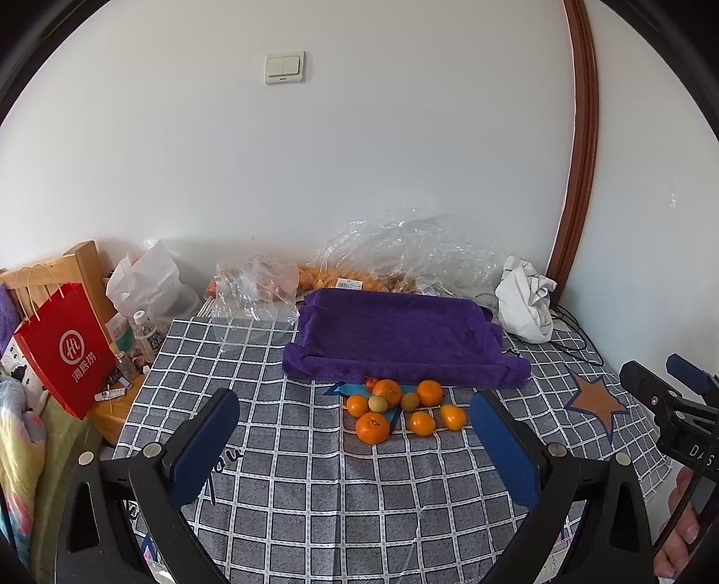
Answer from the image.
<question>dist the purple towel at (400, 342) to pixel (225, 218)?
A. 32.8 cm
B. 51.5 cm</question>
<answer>B</answer>
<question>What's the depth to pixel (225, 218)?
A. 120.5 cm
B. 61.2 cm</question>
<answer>B</answer>
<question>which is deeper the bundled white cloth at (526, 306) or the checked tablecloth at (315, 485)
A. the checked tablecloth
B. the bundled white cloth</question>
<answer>B</answer>
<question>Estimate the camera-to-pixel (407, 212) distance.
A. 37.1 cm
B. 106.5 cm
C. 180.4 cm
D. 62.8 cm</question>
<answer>D</answer>
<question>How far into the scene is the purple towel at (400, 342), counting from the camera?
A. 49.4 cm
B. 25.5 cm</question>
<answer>A</answer>
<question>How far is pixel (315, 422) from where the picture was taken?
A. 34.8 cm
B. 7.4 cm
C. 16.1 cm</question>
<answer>A</answer>
